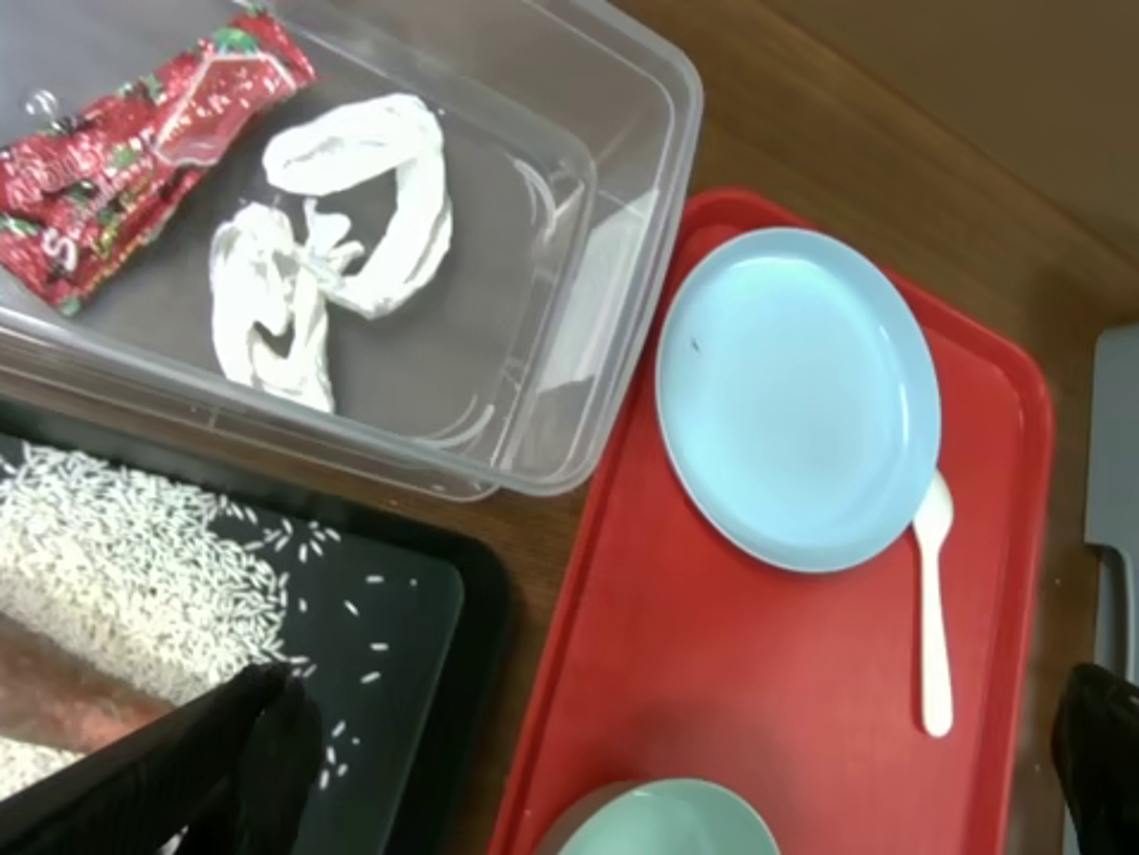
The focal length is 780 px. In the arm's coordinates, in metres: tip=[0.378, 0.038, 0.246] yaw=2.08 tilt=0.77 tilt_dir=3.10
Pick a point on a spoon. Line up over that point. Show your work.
Spoon: pixel (935, 513)
Spot straight below the gripper: (400, 609)
Offset right in the image ≈ 0.297 m
Offset up in the image ≈ 0.053 m
Image right, in the arm's axes = (cos(yaw), sin(yaw)) = (cos(2.08), sin(2.08)) = (-0.487, 0.873)
Image up, in the arm's axes = (-sin(yaw), cos(yaw)) = (-0.873, -0.487)
Move = offset right × image right + offset up × image up = 0.297 × (-0.487, 0.873) + 0.053 × (-0.873, -0.487) = (-0.191, 0.233) m
Target = tip + move = (0.378, 0.038) + (-0.191, 0.233) = (0.187, 0.271) m
Distance to move = √((-0.191)² + 0.233²) = 0.301 m
Lined up already (within 0.02 m)? 0.301 ≥ 0.02, so no
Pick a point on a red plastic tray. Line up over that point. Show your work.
Red plastic tray: pixel (727, 677)
Spot straight below the gripper: (400, 609)
Offset right in the image ≈ 0.159 m
Offset up in the image ≈ -0.035 m
Image right, in the arm's axes = (cos(yaw), sin(yaw)) = (cos(2.08), sin(2.08)) = (-0.487, 0.873)
Image up, in the arm's axes = (-sin(yaw), cos(yaw)) = (-0.873, -0.487)
Move = offset right × image right + offset up × image up = 0.159 × (-0.487, 0.873) + (-0.035) × (-0.873, -0.487) = (-0.047, 0.156) m
Target = tip + move = (0.378, 0.038) + (-0.047, 0.156) = (0.331, 0.194) m
Distance to move = √((-0.047)² + 0.156²) = 0.163 m
Lined up already (within 0.02 m)? 0.163 ≥ 0.02, so no
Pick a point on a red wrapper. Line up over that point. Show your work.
Red wrapper: pixel (67, 198)
Spot straight below the gripper: (400, 609)
Offset right in the image ≈ -0.127 m
Offset up in the image ≈ 0.144 m
Image right, in the arm's axes = (cos(yaw), sin(yaw)) = (cos(2.08), sin(2.08)) = (-0.487, 0.873)
Image up, in the arm's axes = (-sin(yaw), cos(yaw)) = (-0.873, -0.487)
Move = offset right × image right + offset up × image up = -0.127 × (-0.487, 0.873) + 0.144 × (-0.873, -0.487) = (-0.064, -0.181) m
Target = tip + move = (0.378, 0.038) + (-0.064, -0.181) = (0.314, -0.143) m
Distance to move = √((-0.064)² + (-0.181)²) = 0.192 m
Lined up already (within 0.02 m)? 0.192 ≥ 0.02, so no
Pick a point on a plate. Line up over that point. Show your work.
Plate: pixel (797, 379)
Spot straight below the gripper: (400, 609)
Offset right in the image ≈ 0.200 m
Offset up in the image ≈ 0.122 m
Image right, in the arm's axes = (cos(yaw), sin(yaw)) = (cos(2.08), sin(2.08)) = (-0.487, 0.873)
Image up, in the arm's axes = (-sin(yaw), cos(yaw)) = (-0.873, -0.487)
Move = offset right × image right + offset up × image up = 0.200 × (-0.487, 0.873) + 0.122 × (-0.873, -0.487) = (-0.204, 0.115) m
Target = tip + move = (0.378, 0.038) + (-0.204, 0.115) = (0.174, 0.153) m
Distance to move = √((-0.204)² + 0.115²) = 0.234 m
Lined up already (within 0.02 m)? 0.234 ≥ 0.02, so no
